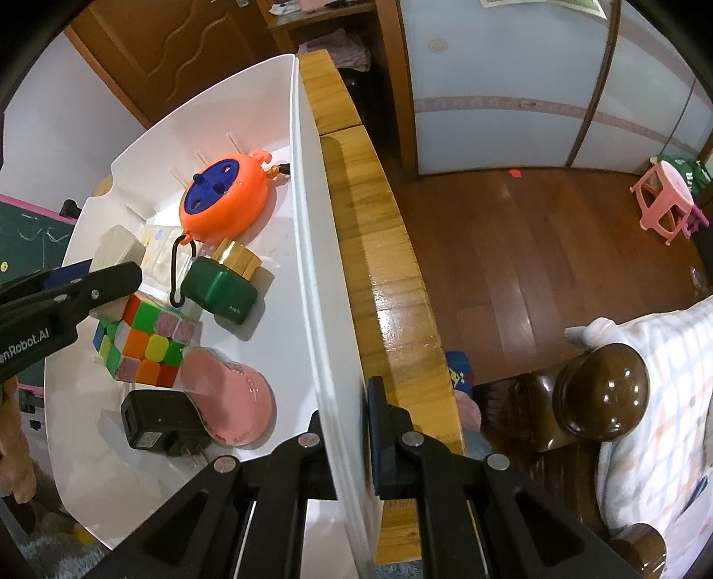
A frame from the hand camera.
From the camera's viewpoint, the closer of the spot at pixel (371, 389) and the spot at pixel (375, 426) is the spot at pixel (375, 426).
The depth of the spot at pixel (184, 433) is 118 millimeters.
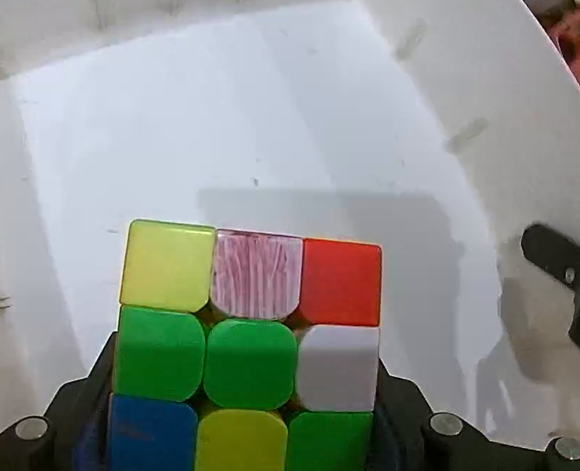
From the camera's viewpoint, the closer of the spot at pixel (159, 439) and the spot at pixel (199, 17) is the spot at pixel (159, 439).
The depth of the spot at pixel (66, 137) is 171 millimeters.
